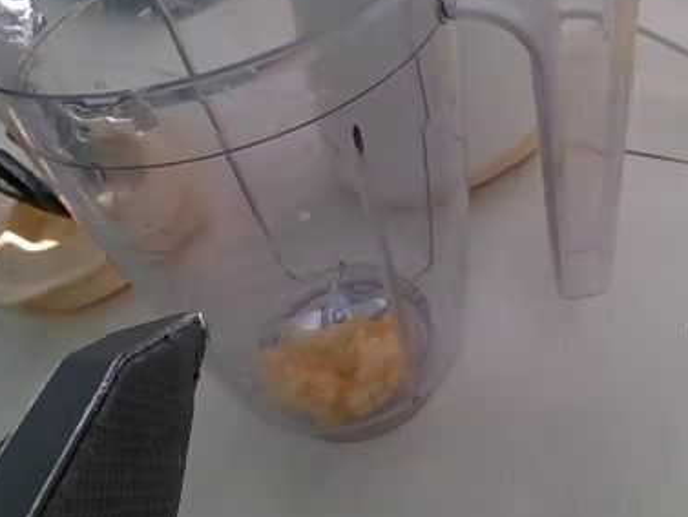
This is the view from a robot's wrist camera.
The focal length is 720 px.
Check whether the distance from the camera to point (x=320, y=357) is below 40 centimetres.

yes

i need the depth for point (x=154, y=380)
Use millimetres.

81 millimetres

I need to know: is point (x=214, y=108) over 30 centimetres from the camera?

no

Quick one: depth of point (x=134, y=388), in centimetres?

8 centimetres

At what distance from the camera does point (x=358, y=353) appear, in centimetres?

26 centimetres

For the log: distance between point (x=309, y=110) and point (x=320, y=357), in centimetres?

12 centimetres

